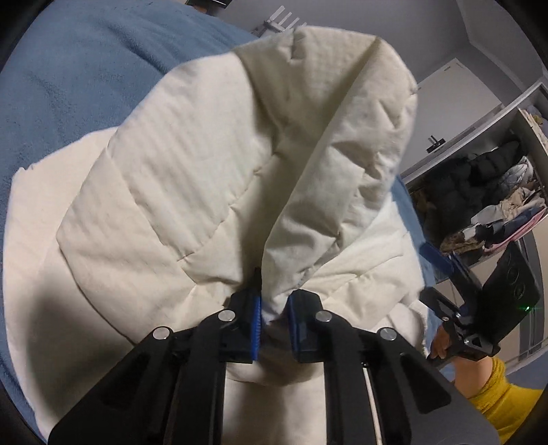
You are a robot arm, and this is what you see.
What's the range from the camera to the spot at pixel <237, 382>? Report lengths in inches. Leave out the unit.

3.5

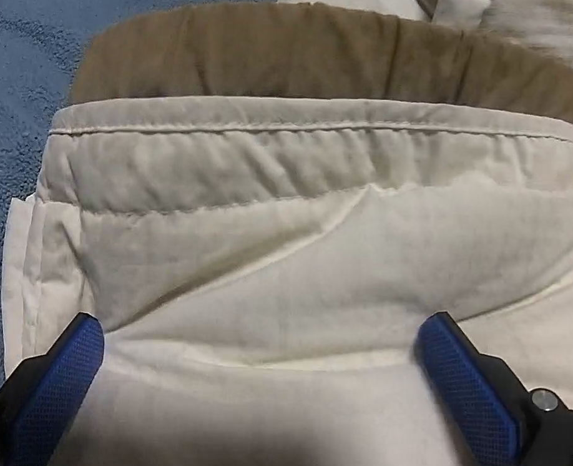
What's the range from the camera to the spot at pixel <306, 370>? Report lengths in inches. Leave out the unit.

4.2

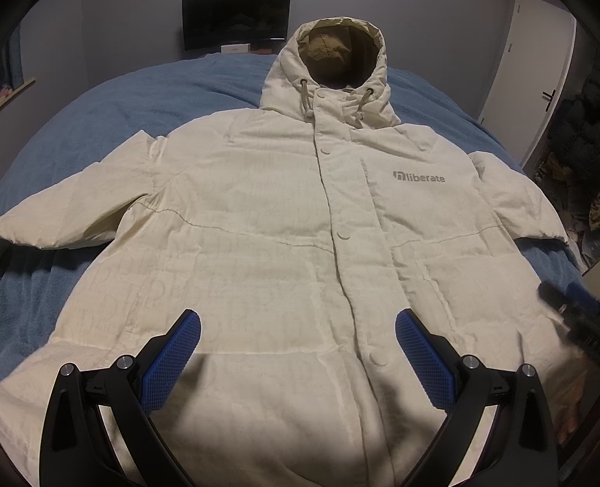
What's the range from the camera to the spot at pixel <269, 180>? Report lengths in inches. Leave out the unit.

10.3

